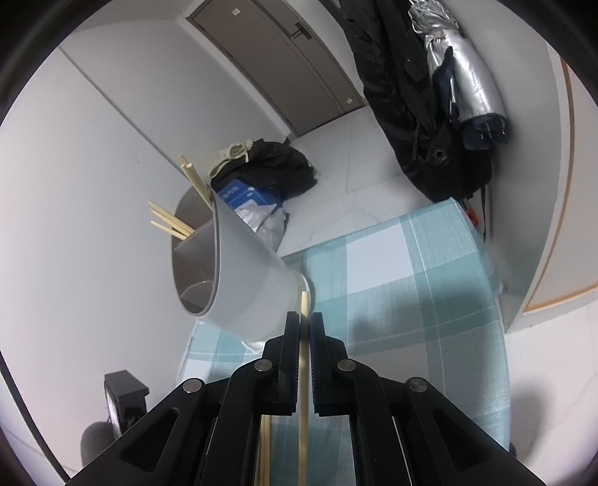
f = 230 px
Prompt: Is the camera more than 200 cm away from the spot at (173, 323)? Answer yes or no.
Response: no

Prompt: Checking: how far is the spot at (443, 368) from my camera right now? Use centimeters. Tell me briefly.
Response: The z-distance from the camera to the spot at (443, 368) is 14.2 cm.

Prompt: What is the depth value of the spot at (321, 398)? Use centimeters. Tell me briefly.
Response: The depth of the spot at (321, 398) is 6.7 cm.

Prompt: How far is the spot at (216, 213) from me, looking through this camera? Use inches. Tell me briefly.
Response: The spot at (216, 213) sits 7.2 in from the camera.

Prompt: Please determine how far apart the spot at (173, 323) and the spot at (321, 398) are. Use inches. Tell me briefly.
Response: The distance from the spot at (173, 323) to the spot at (321, 398) is 45.9 in.

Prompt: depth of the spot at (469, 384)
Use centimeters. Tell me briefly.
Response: In this image, the depth of the spot at (469, 384) is roughly 12.1 cm.

